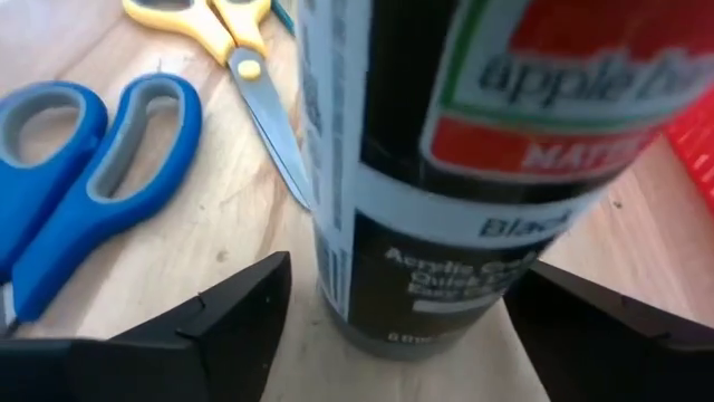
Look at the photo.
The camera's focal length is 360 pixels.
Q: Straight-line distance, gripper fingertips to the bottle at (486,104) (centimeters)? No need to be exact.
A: 8 cm
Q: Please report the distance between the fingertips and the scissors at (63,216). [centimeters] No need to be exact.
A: 11 cm
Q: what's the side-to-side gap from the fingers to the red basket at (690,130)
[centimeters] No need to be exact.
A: right: 13 cm
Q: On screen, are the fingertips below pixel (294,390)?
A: no
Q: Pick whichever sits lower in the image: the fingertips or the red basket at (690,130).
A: the fingertips
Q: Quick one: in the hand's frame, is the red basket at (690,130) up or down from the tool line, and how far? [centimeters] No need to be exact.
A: up: 3 cm
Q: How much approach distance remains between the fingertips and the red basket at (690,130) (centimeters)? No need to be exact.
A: 5 cm
